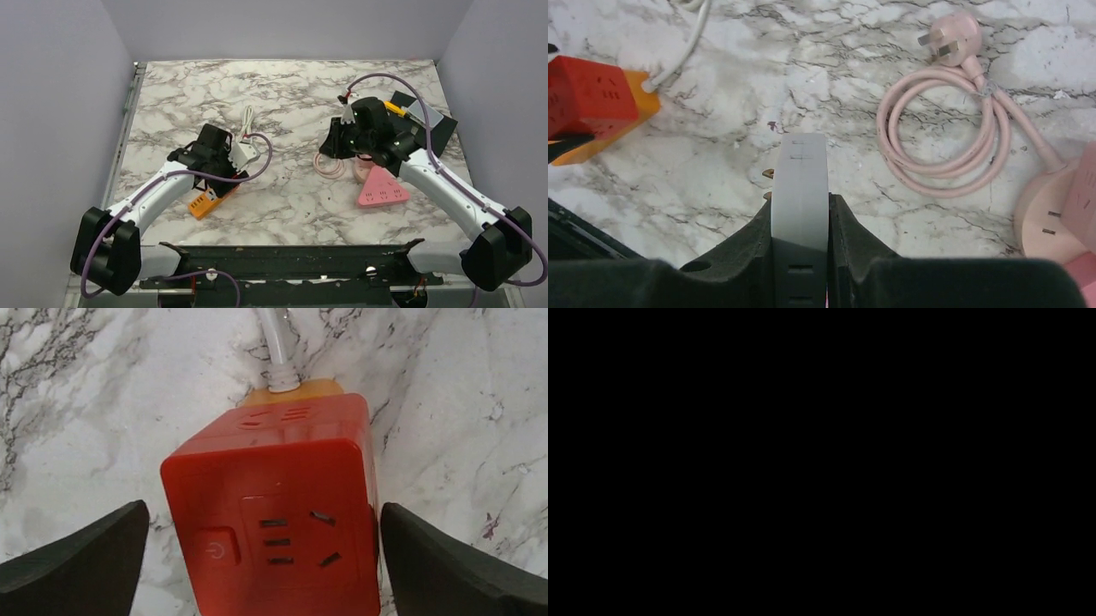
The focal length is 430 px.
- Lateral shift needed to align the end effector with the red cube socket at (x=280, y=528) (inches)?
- 0.2 inches to the right to line up with the red cube socket at (x=280, y=528).
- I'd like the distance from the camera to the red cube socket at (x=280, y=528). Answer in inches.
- Looks like 4.8 inches.
